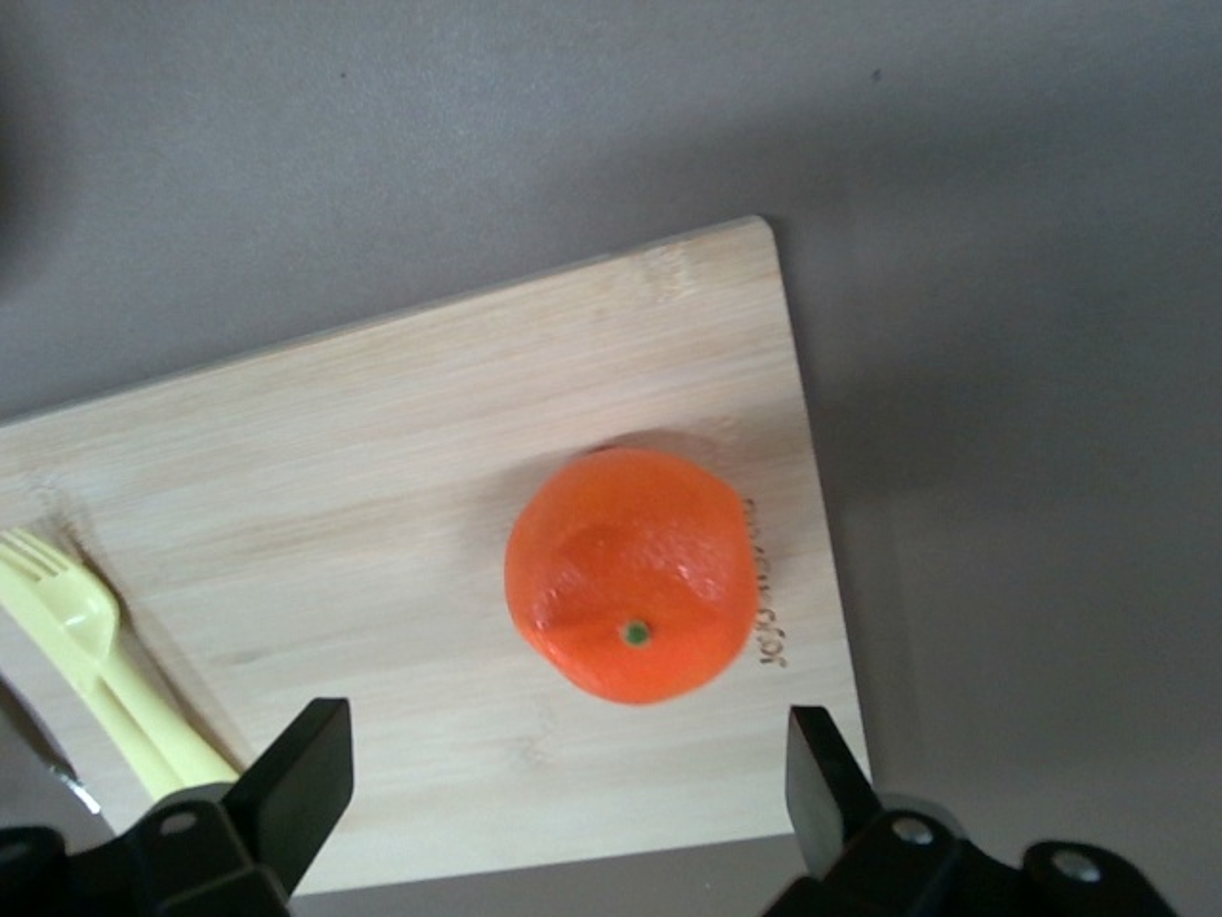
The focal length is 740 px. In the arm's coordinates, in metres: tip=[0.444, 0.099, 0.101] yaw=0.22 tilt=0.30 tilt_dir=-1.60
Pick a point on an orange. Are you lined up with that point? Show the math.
Orange: at (631, 562)
Spot straight below the gripper: (589, 640)
Error right in the picture ≈ 0.013 m
Error up in the picture ≈ 0.024 m
Picture right, in the arm's axes = (cos(yaw), sin(yaw)) = (cos(0.22), sin(0.22)) = (0.976, 0.218)
Picture up, in the arm's axes = (-sin(yaw), cos(yaw)) = (-0.218, 0.976)
Move = error right × picture right + error up × picture up = 0.013 × (0.976, 0.218) + 0.024 × (-0.218, 0.976) = (0.007, 0.026) m
New position = tip + move = (0.444, 0.099) + (0.007, 0.026) = (0.451, 0.125) m
Distance to move = √(0.007² + 0.026²) = 0.027 m
Lined up (within 0.02 m)? 0.027 ≥ 0.02, so no
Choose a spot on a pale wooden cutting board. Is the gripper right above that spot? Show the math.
Pale wooden cutting board: at (294, 511)
Spot straight below the gripper: (589, 640)
Error right in the picture ≈ -0.107 m
Error up in the picture ≈ 0.012 m
Picture right, in the arm's axes = (cos(yaw), sin(yaw)) = (cos(0.22), sin(0.22)) = (0.976, 0.218)
Picture up, in the arm's axes = (-sin(yaw), cos(yaw)) = (-0.218, 0.976)
Move = error right × picture right + error up × picture up = -0.107 × (0.976, 0.218) + 0.012 × (-0.218, 0.976) = (-0.107, -0.012) m
New position = tip + move = (0.444, 0.099) + (-0.107, -0.012) = (0.337, 0.087) m
Distance to move = √((-0.107)² + (-0.012)²) = 0.108 m
Lined up (within 0.02 m)? 0.108 ≥ 0.02, so no
